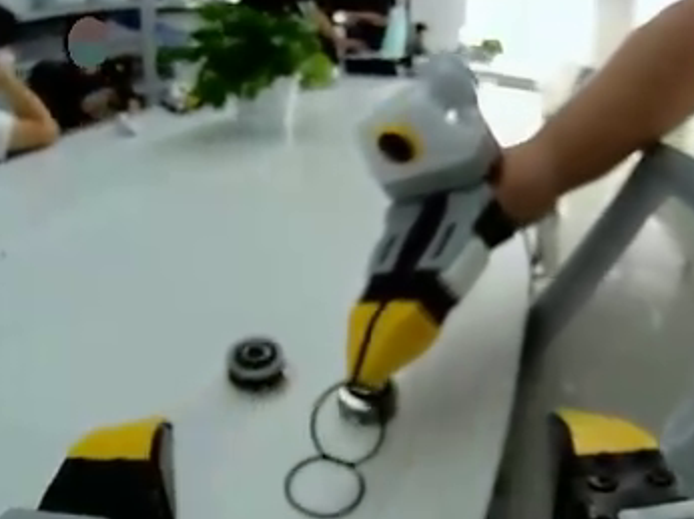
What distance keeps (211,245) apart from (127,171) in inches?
14.74

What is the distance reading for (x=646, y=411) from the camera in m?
0.193

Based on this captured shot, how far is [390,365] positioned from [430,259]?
62 mm

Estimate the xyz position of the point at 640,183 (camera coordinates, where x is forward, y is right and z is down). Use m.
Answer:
(0.283, 0.240, -0.058)

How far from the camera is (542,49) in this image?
13.908ft

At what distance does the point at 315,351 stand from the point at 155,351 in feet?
0.431

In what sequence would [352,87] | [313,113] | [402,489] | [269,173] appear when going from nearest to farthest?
[402,489] < [269,173] < [313,113] < [352,87]

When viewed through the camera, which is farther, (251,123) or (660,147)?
(251,123)

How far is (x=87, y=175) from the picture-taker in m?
0.696

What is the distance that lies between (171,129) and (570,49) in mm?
4890

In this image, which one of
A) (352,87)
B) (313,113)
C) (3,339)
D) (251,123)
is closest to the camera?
(3,339)

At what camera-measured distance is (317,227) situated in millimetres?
514

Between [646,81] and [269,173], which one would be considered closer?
[646,81]

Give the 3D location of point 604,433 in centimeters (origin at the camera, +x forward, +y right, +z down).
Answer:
(8.7, 6.5, 4.6)

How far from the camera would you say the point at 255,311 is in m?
0.369

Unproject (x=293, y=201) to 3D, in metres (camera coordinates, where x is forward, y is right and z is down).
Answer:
(0.581, -0.073, -0.080)

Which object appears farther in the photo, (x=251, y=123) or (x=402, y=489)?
(x=251, y=123)

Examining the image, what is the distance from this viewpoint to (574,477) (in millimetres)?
74

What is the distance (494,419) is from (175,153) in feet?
2.537

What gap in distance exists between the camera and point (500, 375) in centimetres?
30.0

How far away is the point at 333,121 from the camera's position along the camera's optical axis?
103.4 centimetres

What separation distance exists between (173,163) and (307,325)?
543 millimetres

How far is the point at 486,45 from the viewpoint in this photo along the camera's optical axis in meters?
3.776
